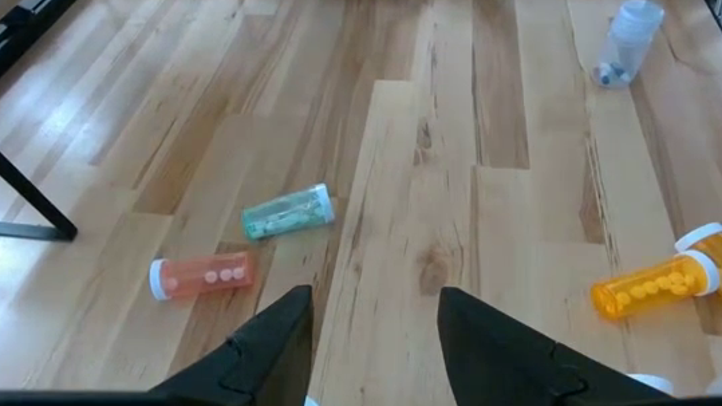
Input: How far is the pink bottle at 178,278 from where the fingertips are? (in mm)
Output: roughly 208 mm
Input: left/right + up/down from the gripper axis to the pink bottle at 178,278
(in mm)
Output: The gripper should go 118 mm left and 68 mm down.
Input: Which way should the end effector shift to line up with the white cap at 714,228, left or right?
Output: Right, as far as I can tell.
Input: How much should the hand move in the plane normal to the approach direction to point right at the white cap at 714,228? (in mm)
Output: Aligning the claw with the white cap at 714,228 in the end effector's frame takes 208 mm right and 29 mm down.
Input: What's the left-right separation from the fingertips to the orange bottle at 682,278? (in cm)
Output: Maybe 18.5 cm right.
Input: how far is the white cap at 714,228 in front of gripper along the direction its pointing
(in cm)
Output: Around 14.3 cm to go.
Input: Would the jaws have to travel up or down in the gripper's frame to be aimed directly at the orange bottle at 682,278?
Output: It's down in the gripper's frame.
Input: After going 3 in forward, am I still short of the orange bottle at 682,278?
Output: Yes
